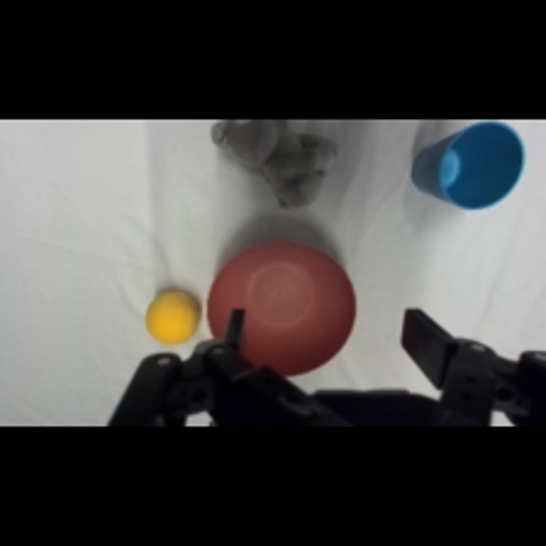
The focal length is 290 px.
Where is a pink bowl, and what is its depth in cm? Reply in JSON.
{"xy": [281, 305], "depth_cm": 41.0}
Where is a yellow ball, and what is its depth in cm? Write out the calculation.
Position in the image: (174, 315)
Opposite edges: (174, 288), (174, 344)
Apparent span = 344 - 288 = 56 px
Physical span ~ 7.1 cm
Distance from the camera = focal length * physical span / apparent span = 290 * 7.1 / 56 = 36.8 cm
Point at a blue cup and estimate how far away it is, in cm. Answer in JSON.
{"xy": [471, 164], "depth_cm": 33.5}
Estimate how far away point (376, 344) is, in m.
0.431
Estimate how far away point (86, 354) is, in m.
0.437
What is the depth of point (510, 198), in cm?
37.1
